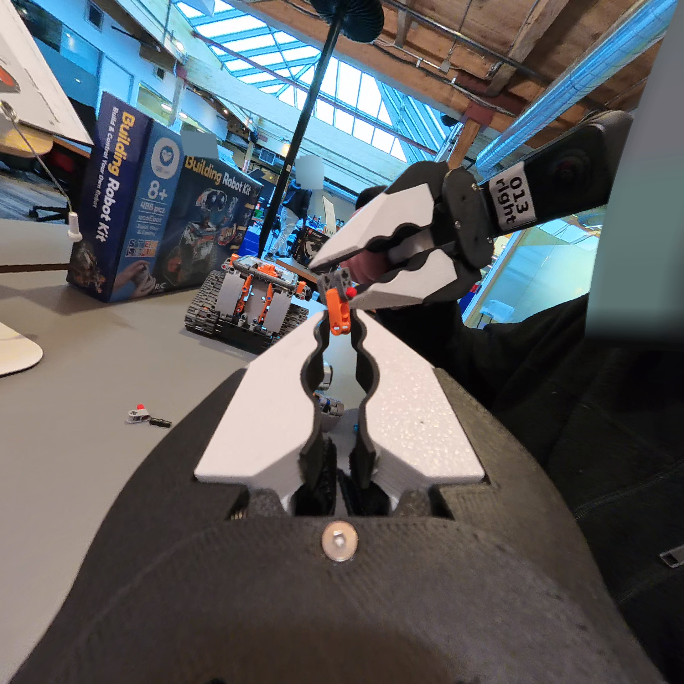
**Question:** Which one is farther, camera-wise: the kit box at (148, 214) or point (19, 72)?
**Answer:** kit box at (148, 214)

**Question:** Tell me which of point (384, 358) and the tracked model at (252, 296) is more distant from the lens.
**Answer:** tracked model at (252, 296)

**Question:** Can you estimate how far the kit box at (148, 214) is from the tracked model at (252, 296) (inches)? Just the number.
**Answer:** 6.2

**Question:** Compare the depth of point (297, 132) and point (504, 86). Which is farther?
**Answer:** point (504, 86)

**Question:** Now find how far point (227, 284) is from point (384, 358). [inches] Just the number.
**Answer:** 12.9

